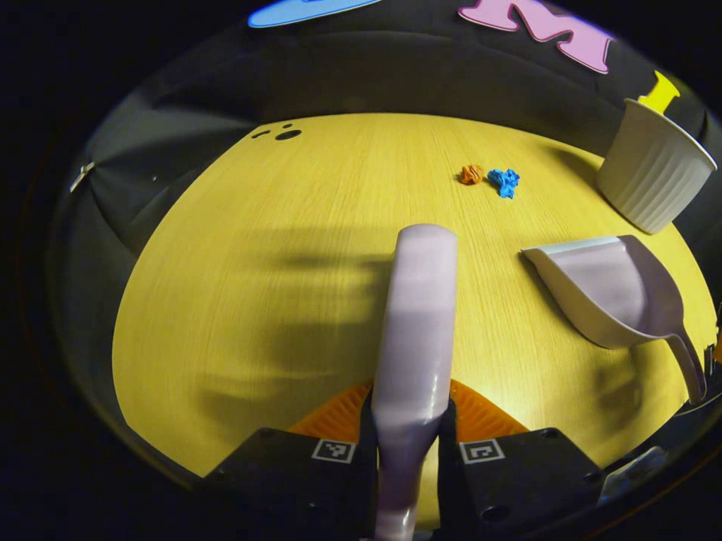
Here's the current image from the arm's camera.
Prompt: How far is pixel 305,360 from me, looking through this camera?
Response: 17.4 cm.

Prompt: Estimate the camera's range to pixel 444,303.
Response: 11.4 cm.

Prompt: What distance separates pixel 441,219 from the camera?
Response: 24.2 cm.

Prompt: If you measured from the camera, would pixel 293,367 or pixel 233,190 be closer?
Response: Pixel 293,367.

Prompt: Let me know the depth of pixel 233,300.
Response: 21.2 cm.

